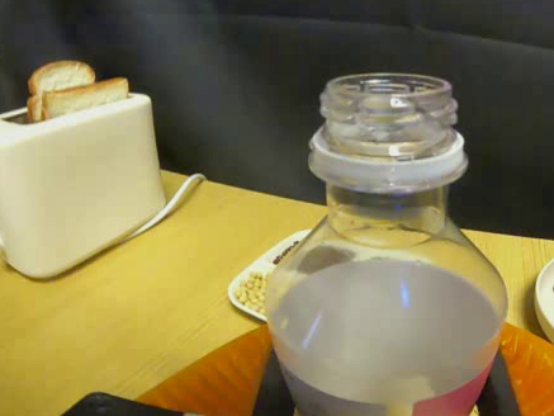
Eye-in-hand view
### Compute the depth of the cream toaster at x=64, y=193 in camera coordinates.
14.7 inches

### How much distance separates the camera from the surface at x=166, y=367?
10.9 inches

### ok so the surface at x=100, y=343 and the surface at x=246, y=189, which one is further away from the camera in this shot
The surface at x=246, y=189

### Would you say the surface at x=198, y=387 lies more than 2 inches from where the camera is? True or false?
True

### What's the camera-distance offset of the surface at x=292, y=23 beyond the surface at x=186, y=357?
9.2 inches

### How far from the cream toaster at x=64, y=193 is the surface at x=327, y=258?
14.0 inches

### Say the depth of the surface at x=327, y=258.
3.8 inches

